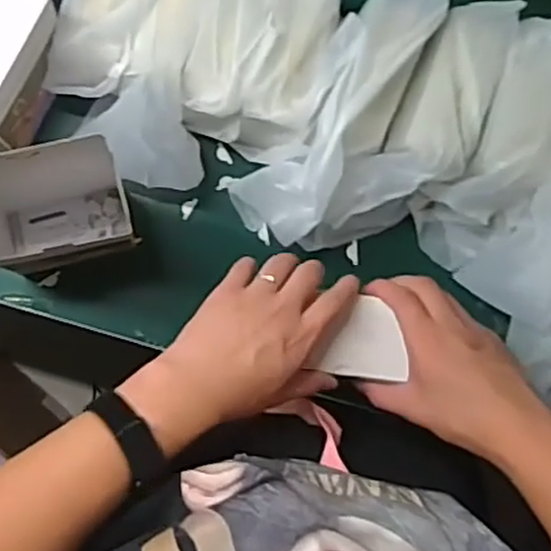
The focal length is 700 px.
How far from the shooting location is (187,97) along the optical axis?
610mm

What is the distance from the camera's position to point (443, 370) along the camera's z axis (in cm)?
53.8

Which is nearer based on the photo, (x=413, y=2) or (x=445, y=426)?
(x=445, y=426)

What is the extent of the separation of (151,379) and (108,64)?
29.5 centimetres

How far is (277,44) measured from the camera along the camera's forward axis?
61.0cm

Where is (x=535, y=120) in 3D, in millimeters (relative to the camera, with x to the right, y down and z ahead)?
(217, -135, 641)

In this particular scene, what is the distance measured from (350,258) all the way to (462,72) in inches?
8.07

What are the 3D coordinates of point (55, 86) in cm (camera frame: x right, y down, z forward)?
(-20.3, -17.6, 61.8)

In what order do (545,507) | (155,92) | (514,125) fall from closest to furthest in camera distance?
(545,507), (155,92), (514,125)

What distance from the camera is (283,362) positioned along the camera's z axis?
50.4 centimetres

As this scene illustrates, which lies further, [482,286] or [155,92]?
[482,286]

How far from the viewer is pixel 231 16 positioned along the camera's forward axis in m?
0.603

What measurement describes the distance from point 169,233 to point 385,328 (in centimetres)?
25.7

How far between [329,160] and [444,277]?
0.648ft

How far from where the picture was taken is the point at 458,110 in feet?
2.124

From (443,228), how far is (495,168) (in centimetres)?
9.9

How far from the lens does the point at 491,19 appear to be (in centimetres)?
63.8

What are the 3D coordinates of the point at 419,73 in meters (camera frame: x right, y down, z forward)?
(0.126, -0.183, 0.650)

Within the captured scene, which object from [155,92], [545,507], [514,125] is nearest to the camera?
[545,507]

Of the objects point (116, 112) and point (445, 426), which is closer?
point (445, 426)

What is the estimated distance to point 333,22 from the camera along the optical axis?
2.068ft

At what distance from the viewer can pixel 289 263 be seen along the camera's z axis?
54.0cm

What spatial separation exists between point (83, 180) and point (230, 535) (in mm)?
417
